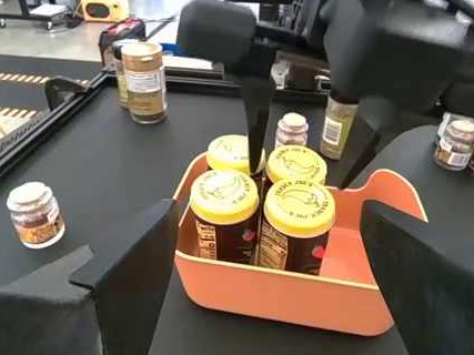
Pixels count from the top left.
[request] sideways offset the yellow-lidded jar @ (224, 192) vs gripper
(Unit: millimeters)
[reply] The off-center distance of the yellow-lidded jar @ (224, 192) from the gripper centerline is 19 mm left.
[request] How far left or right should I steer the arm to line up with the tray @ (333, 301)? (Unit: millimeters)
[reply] Measured left/right from the fingertips, the tray @ (333, 301) sits 58 mm right.
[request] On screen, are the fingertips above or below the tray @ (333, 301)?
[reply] The fingertips appear above the tray @ (333, 301) in the photo.
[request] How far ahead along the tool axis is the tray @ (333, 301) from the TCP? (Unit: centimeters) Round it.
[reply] Only counting the approach direction, the tray @ (333, 301) is forward of the fingertip plane by 11 cm.
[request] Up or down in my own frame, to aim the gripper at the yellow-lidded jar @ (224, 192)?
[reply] To aim directly at the yellow-lidded jar @ (224, 192), the end effector must shift, in its own frame, down.
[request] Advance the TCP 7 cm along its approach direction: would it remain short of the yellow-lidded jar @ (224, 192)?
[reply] yes
